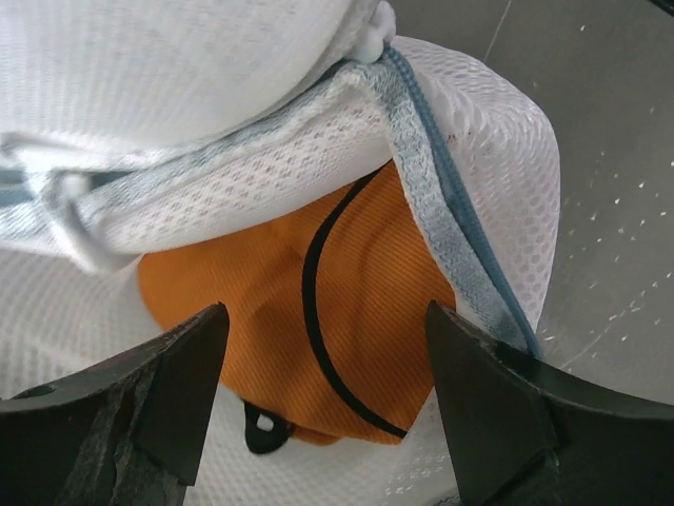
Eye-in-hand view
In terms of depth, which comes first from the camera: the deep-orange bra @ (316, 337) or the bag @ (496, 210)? That would be the bag.
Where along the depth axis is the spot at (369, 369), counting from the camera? 17.3 cm, roughly.
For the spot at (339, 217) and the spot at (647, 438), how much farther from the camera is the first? The spot at (339, 217) is farther by 13.1 cm.
